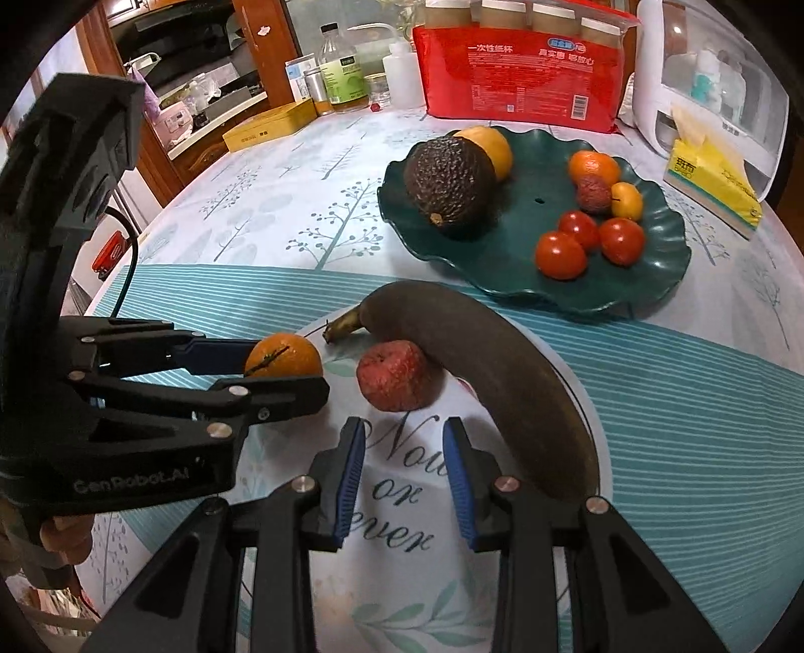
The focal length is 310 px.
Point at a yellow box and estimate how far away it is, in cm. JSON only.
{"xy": [270, 126], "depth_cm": 42.1}
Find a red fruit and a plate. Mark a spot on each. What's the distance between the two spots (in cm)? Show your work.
Red fruit: pixel (396, 374), depth ≈ 12.2 cm
Plate: pixel (418, 578), depth ≈ 10.1 cm
Offset across the image ≈ 8.6 cm
Depth offset = 12.2 − 10.1 = 2.1 cm
Straight-line distance = √(offset across the image² + depth offset²) = √(8.6² + 2.1²) = 8.9 cm
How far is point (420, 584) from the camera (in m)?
0.099
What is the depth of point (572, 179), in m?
0.205
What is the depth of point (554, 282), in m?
0.156
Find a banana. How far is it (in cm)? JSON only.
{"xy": [482, 360], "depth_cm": 11.8}
